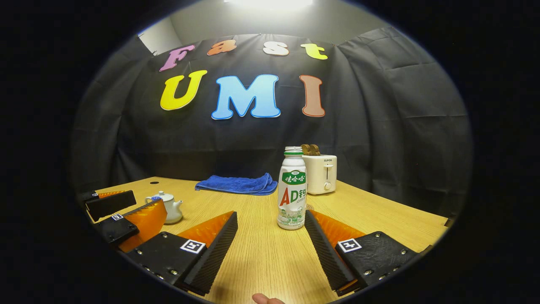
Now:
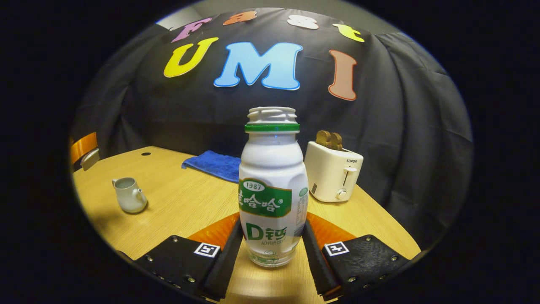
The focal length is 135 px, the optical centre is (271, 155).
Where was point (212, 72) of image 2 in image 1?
[208, 106]
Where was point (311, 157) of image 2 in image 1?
hidden
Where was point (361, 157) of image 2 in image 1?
[335, 156]
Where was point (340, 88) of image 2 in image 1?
[311, 108]
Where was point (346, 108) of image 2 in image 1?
[319, 124]
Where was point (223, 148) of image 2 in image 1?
[227, 171]
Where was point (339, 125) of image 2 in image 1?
[316, 138]
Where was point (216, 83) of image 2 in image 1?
[213, 116]
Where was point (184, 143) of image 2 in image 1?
[189, 172]
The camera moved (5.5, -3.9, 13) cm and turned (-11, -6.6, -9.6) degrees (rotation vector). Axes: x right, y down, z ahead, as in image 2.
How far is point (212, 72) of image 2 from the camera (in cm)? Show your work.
In image 1: (208, 106)
Lens distortion: too large to triangulate
Depth ≈ 45.0 cm
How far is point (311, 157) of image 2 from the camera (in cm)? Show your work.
In image 1: hidden, so can't triangulate
Depth ≈ 42.3 cm
